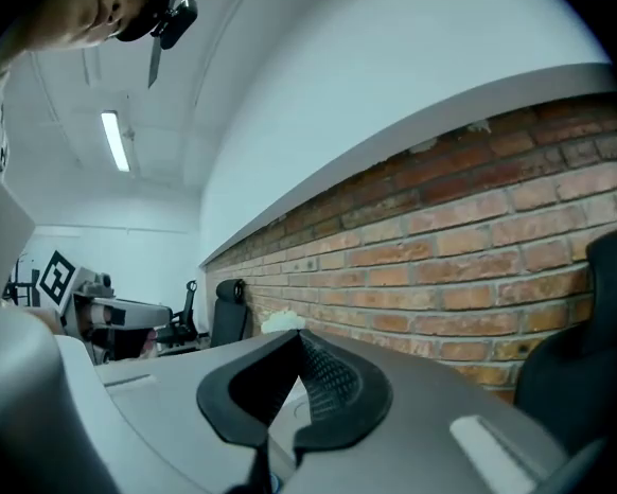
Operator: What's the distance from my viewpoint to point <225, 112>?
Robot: 148.6 centimetres
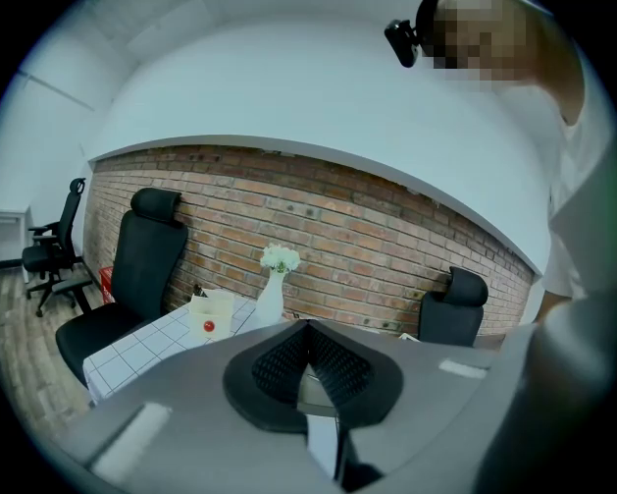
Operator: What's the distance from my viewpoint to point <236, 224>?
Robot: 62.7 centimetres
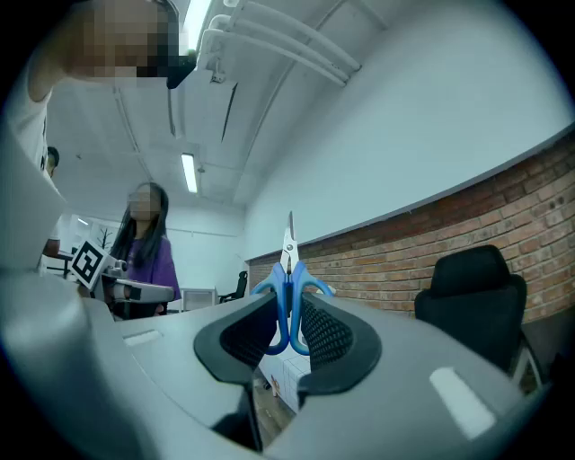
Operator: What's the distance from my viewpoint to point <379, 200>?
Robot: 66.5 centimetres
